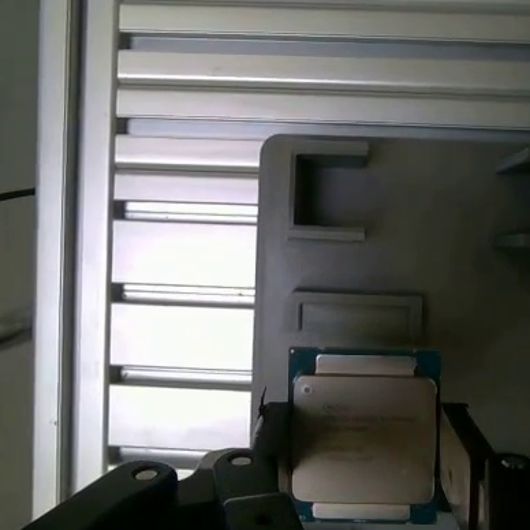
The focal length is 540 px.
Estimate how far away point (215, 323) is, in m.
0.257
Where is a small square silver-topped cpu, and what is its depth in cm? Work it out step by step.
Location: (365, 429)
Edge pixels: (362, 517), (365, 376)
Span in the image = √((365 − 362)² + (517 − 376)²) = 141 px
Actual span ≈ 4.1 cm
Distance = focal length × actual span / span in the image = 540 × 4.1 / 141 = 15.7 cm
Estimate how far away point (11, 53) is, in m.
1.080
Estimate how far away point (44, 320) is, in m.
0.256
